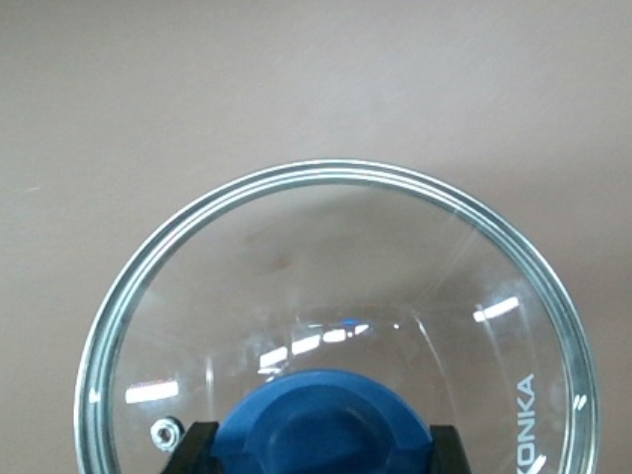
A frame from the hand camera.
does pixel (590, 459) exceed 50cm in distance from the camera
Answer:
no
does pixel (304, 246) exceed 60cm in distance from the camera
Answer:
no
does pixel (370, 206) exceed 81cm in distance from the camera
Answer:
no
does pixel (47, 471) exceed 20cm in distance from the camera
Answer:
yes
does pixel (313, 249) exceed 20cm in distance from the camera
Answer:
yes
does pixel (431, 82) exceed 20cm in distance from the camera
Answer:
yes
